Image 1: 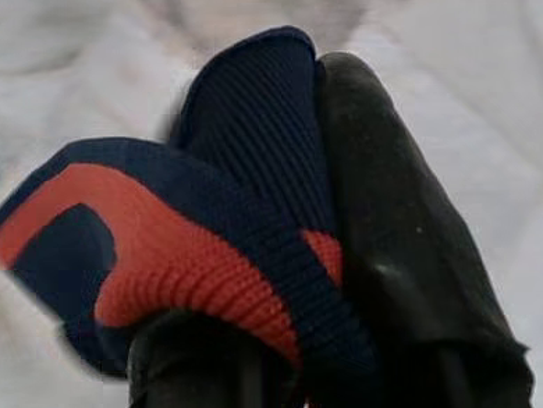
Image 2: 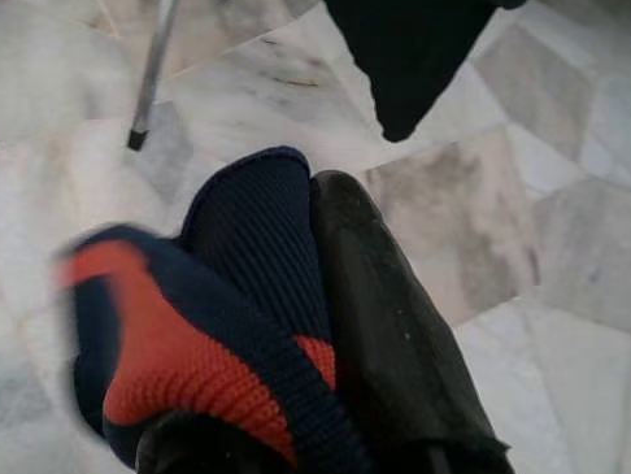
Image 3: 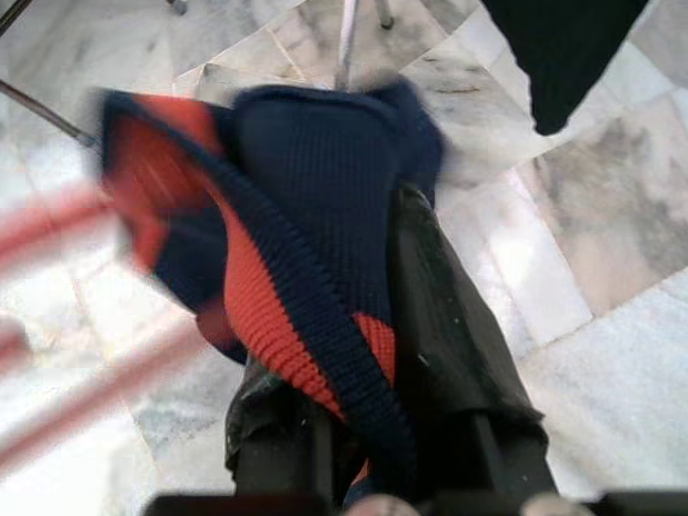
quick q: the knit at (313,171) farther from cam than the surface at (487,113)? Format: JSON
{"answer": false}
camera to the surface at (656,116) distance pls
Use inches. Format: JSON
{"answer_in": 36}
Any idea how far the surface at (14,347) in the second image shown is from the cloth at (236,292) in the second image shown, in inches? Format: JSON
{"answer_in": 29}
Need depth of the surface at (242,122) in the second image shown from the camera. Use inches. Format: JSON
{"answer_in": 37}
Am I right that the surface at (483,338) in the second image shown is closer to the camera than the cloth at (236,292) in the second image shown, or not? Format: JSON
{"answer": false}
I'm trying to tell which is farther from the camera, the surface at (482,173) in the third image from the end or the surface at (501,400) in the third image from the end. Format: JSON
{"answer": "surface at (482,173) in the third image from the end"}
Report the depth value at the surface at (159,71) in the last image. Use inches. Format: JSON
{"answer_in": 39}
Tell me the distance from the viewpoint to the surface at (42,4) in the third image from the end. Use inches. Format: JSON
{"answer_in": 32}
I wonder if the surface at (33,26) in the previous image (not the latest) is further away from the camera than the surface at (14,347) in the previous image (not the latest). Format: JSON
{"answer": true}
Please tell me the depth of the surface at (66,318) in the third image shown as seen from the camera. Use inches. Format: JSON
{"answer_in": 32}
